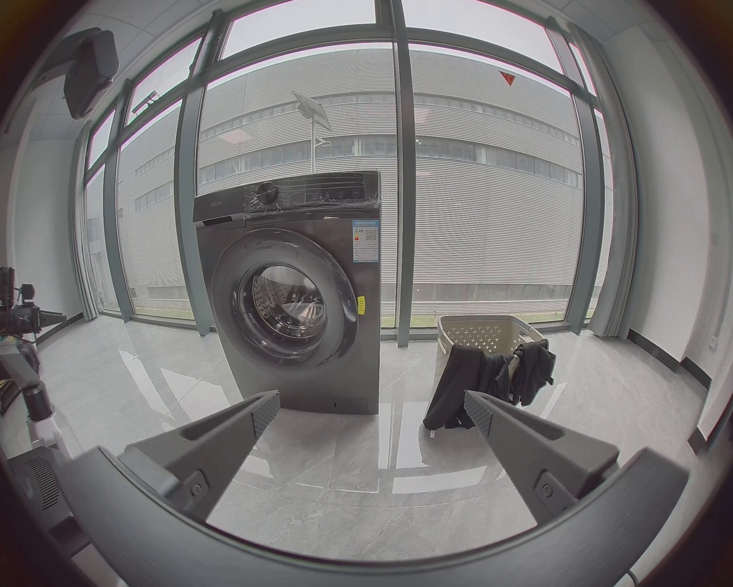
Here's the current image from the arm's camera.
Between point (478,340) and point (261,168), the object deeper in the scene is point (261,168).
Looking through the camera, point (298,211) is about 18.2 inches away.
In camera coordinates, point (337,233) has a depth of 19.1 inches.
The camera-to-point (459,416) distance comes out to 22.2 inches.
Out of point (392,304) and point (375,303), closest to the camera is point (375,303).
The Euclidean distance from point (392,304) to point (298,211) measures 34.4 inches.
